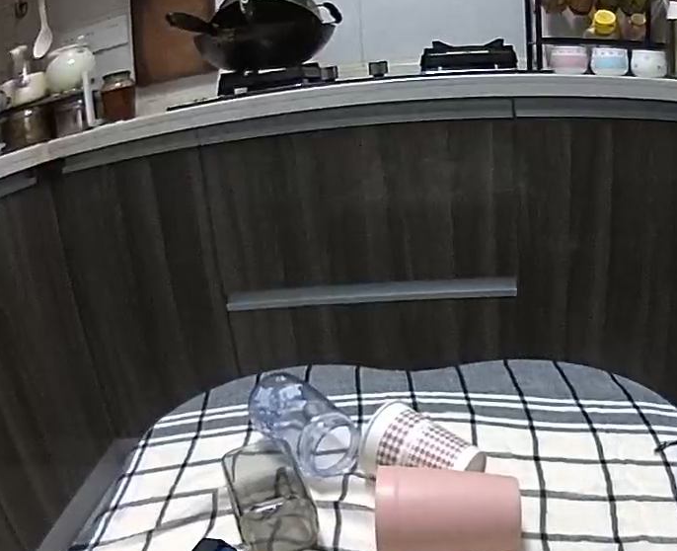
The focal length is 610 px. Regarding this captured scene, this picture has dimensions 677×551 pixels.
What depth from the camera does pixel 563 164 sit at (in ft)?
3.400

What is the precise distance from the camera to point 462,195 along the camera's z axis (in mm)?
1095

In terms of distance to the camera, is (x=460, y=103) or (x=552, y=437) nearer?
(x=552, y=437)

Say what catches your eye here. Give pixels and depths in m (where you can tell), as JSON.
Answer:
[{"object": "pink cup", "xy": [448, 513], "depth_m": 0.396}, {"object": "clear glass", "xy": [305, 426]}, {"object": "grey square glass", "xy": [270, 502]}, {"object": "checked paper cup", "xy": [421, 437], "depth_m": 0.486}]

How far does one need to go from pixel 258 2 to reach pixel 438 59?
0.400m

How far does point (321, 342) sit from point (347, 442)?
2.320 ft

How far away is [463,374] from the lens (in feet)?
2.283

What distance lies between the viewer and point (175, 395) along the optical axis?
135.5 centimetres

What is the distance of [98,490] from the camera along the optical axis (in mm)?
1315

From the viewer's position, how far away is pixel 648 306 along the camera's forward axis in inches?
42.46

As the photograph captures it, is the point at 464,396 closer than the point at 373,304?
Yes

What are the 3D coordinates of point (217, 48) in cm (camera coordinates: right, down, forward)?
(-28.9, -50.9, 129.1)

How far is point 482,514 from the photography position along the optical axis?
1.294 ft

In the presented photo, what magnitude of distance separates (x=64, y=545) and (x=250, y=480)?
2.979ft

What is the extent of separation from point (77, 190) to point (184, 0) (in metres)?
0.706

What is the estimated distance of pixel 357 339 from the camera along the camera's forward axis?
48.12 inches

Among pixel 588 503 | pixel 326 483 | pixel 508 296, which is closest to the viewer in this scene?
pixel 588 503

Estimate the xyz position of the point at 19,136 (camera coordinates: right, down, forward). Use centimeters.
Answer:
(-96.3, -43.6, 160.5)
